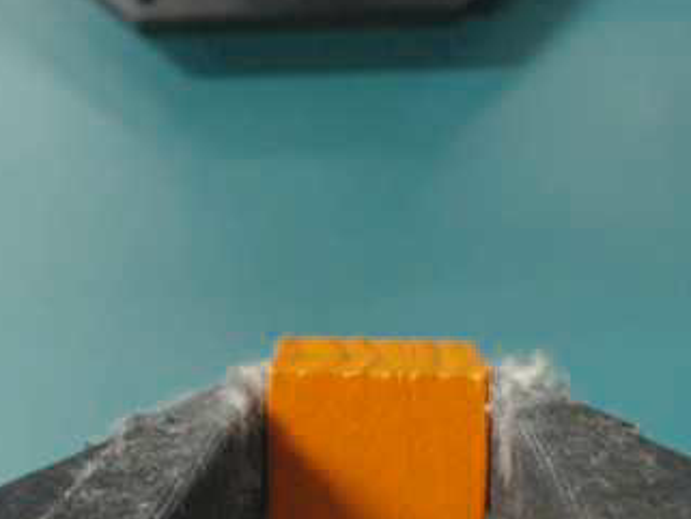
Find the distance between pixel column 354, row 444 and the camera. Give it in cm. The depth is 14.4 cm.
Which is further into the scene, pixel column 588, row 397 or pixel column 248, row 477? Pixel column 588, row 397 sits farther back.
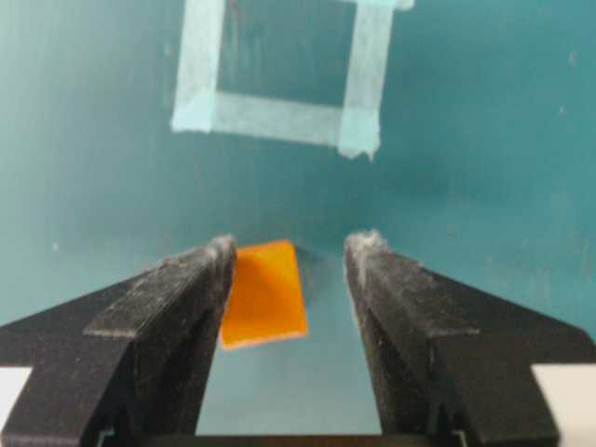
Find the distance between pixel column 24, row 300 and the camera. Give it in cm. The depth is 18.1 cm.
